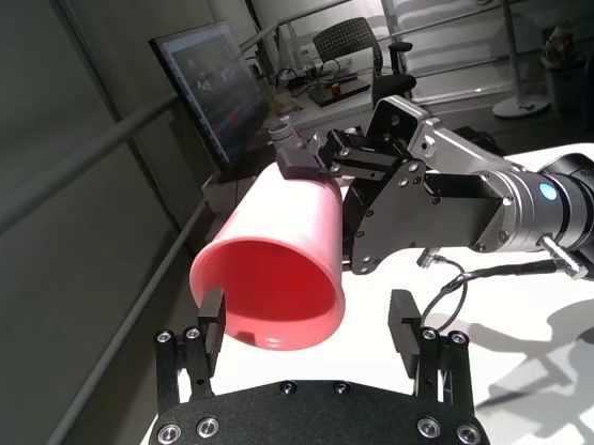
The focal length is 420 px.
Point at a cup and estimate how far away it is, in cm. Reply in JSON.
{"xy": [273, 258], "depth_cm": 22.0}
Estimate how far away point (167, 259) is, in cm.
112.0
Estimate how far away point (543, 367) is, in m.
0.383
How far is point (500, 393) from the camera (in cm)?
37.6
